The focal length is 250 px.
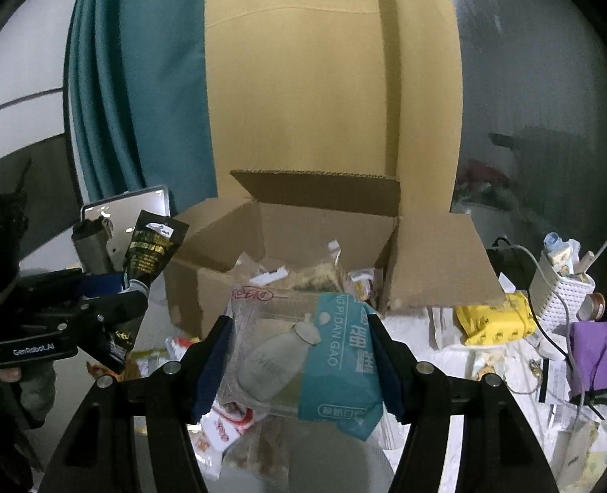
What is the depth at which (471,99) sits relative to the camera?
0.466 metres

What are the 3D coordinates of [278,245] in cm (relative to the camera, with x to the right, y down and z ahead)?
(-4.9, -0.1, 49.4)

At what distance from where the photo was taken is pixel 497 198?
1.717ft

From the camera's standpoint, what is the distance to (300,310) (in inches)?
4.35

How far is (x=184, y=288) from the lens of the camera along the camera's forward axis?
0.275m

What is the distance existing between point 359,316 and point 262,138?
1.208ft

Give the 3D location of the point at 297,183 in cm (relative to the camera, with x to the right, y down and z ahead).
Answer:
(-0.8, -9.4, 36.0)

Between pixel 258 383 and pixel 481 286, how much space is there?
208 mm

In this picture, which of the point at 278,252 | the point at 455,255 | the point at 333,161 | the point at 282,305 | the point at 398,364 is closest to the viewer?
the point at 398,364

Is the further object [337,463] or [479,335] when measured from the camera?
[479,335]

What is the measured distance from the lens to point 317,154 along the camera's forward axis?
0.404m

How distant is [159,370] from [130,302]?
0.104m

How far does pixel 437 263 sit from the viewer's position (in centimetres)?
23.4

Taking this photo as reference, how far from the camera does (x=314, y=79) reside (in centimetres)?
33.5

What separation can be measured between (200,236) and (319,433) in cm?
30.7

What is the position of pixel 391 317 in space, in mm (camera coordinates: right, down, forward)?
(137, 109, 358)

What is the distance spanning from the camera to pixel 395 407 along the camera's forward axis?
0.065m

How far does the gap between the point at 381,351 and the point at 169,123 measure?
1.824 ft

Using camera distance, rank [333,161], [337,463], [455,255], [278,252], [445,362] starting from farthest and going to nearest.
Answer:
[278,252] > [333,161] > [445,362] > [455,255] > [337,463]

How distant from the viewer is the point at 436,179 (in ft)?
1.023

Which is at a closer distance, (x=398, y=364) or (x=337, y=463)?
(x=398, y=364)

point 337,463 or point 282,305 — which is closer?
point 282,305

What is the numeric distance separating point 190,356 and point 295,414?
0.152 ft
